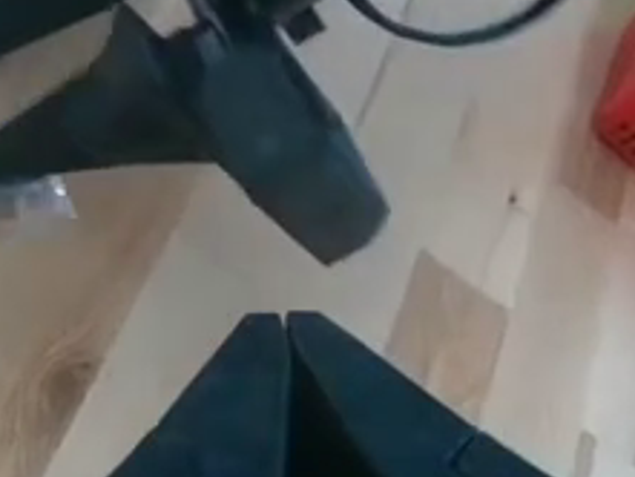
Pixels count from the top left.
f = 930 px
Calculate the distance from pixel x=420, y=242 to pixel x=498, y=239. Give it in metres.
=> 0.041 metres
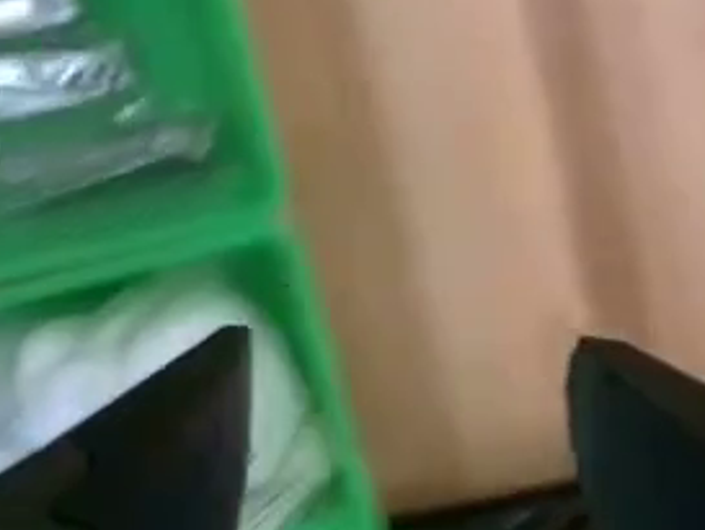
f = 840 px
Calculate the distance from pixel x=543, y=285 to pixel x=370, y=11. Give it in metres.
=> 0.108 metres
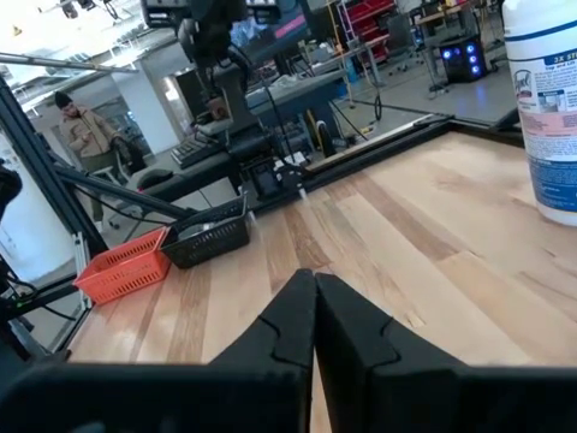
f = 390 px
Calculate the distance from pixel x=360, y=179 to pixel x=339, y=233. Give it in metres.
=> 0.194 metres
